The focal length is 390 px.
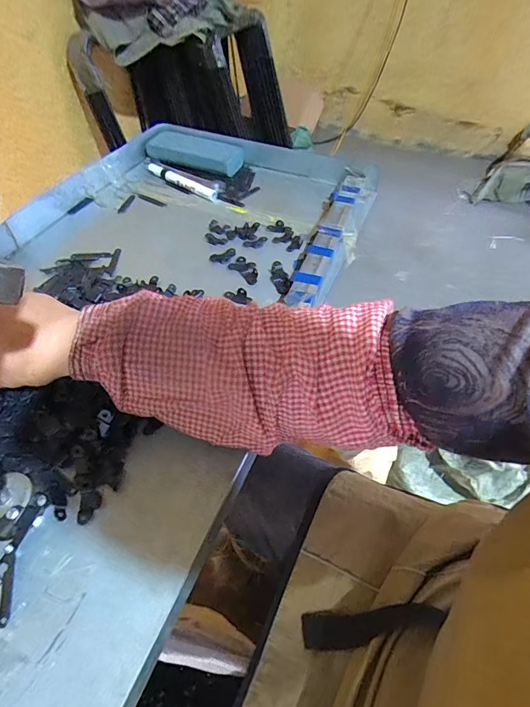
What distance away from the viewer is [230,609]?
89.8 centimetres

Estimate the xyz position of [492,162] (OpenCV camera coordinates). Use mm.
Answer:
(1381, -1160, 2395)

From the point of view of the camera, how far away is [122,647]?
0.256 metres

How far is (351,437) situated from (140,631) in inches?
7.65

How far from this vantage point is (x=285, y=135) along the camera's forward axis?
1.668 m

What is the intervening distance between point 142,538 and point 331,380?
185 millimetres

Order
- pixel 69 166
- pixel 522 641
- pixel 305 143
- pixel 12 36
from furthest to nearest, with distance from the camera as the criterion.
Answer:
pixel 305 143 > pixel 69 166 > pixel 12 36 > pixel 522 641

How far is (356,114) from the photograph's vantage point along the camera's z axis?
7.760ft

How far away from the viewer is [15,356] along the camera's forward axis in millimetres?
302

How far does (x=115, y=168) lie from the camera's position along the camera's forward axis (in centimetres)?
62.0

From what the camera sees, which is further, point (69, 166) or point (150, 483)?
point (69, 166)

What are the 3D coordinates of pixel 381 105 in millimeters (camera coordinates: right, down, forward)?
(667, -1417, 2250)

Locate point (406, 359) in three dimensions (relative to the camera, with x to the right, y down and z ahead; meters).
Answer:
(0.093, 0.004, 0.260)

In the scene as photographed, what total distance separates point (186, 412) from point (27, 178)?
1.313m

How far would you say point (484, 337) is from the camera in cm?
23.7

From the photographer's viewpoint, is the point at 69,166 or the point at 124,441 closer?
the point at 124,441

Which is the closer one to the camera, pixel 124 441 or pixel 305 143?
pixel 124 441

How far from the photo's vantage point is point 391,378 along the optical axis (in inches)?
10.55

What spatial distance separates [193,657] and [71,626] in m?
0.272

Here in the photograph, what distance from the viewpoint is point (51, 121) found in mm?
1252

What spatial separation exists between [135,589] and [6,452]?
161 mm

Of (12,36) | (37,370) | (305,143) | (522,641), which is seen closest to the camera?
(522,641)

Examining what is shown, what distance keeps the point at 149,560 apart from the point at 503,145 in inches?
111.67
